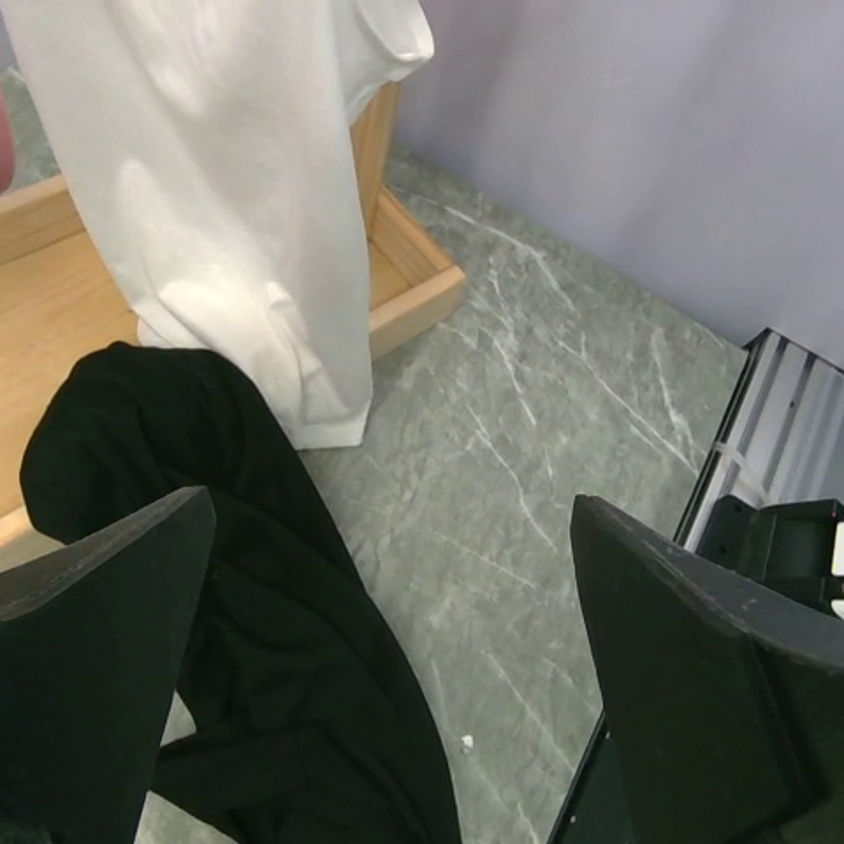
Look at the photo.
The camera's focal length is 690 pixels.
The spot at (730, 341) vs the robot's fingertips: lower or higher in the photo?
higher
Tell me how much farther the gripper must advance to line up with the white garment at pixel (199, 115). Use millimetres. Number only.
278
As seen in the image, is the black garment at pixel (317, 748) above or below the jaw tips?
below
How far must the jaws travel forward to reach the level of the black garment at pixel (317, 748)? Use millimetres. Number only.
26
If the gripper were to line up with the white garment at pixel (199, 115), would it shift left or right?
left
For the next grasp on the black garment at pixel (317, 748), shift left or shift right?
left
